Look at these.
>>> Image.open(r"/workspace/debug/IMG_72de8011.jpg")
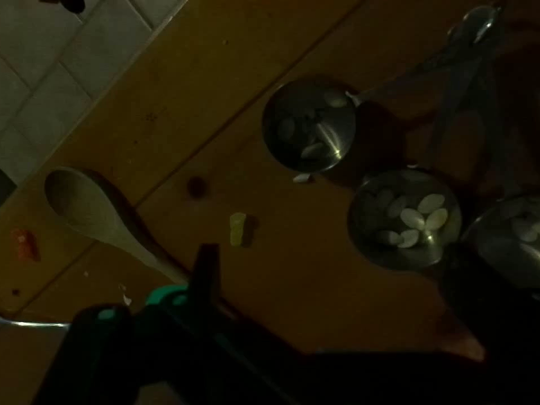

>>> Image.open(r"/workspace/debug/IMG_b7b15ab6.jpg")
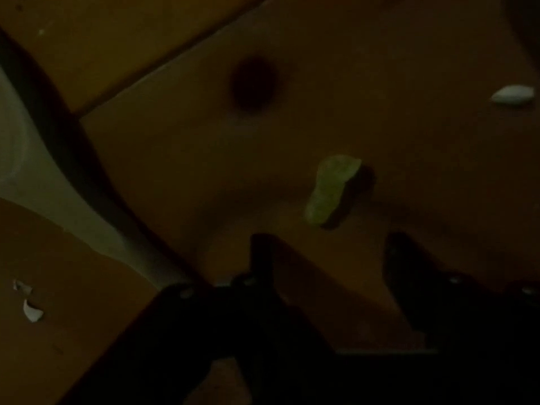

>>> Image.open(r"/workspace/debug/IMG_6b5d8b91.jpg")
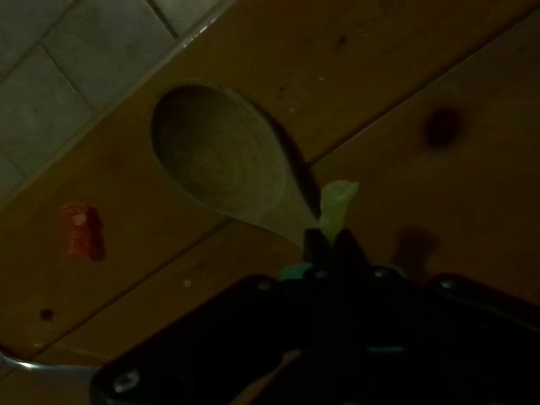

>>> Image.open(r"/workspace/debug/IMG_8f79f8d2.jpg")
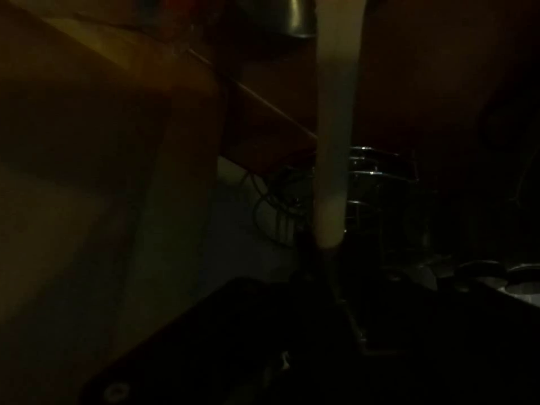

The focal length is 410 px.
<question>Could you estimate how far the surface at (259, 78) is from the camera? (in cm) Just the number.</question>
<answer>29.7</answer>
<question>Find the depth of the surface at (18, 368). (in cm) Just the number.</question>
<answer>15.9</answer>
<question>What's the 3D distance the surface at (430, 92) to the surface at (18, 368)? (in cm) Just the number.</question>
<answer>29.2</answer>
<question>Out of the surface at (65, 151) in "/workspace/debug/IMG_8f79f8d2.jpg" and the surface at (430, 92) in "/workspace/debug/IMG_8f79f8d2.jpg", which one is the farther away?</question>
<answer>surface at (430, 92) in "/workspace/debug/IMG_8f79f8d2.jpg"</answer>
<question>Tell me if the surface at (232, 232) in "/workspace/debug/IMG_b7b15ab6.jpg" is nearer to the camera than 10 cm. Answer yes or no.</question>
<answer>no</answer>
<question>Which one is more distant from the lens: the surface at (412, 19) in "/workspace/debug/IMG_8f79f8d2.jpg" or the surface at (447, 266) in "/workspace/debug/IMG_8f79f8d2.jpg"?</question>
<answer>surface at (447, 266) in "/workspace/debug/IMG_8f79f8d2.jpg"</answer>
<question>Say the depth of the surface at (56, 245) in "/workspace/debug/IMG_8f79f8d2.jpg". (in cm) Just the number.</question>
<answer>18.3</answer>
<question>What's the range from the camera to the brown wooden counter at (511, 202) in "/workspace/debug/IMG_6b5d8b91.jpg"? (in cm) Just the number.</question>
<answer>19.6</answer>
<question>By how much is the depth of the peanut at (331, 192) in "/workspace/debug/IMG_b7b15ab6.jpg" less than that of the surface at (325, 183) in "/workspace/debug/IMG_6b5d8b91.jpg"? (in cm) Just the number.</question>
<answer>5.0</answer>
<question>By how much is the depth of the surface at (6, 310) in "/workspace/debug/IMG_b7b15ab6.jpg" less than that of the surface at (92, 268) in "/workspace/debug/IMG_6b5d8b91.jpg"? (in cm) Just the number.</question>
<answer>5.4</answer>
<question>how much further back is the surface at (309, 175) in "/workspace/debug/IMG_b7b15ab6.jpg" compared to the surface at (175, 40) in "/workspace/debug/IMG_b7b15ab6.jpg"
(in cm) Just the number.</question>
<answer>2.1</answer>
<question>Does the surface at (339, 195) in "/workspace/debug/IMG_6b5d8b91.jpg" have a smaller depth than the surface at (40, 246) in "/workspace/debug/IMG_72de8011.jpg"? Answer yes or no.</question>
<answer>yes</answer>
